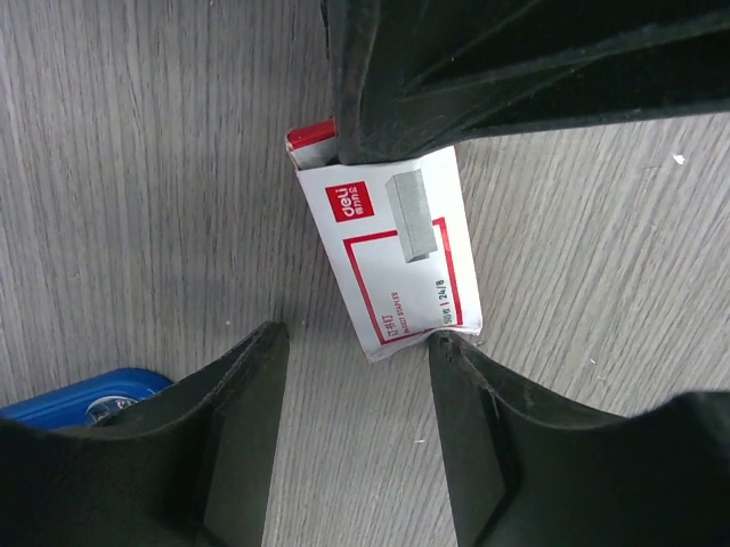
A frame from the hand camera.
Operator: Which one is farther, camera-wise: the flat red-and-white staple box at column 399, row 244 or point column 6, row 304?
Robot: Point column 6, row 304, by depth.
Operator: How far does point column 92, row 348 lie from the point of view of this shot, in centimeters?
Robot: Its depth is about 15.9 cm.
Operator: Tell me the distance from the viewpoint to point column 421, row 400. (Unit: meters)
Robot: Somewhere near 0.164 m.
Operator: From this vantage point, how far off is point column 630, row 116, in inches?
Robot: Estimated at 2.8 in.
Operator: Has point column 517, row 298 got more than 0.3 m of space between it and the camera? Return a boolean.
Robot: False
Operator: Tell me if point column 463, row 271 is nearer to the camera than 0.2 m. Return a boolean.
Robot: True
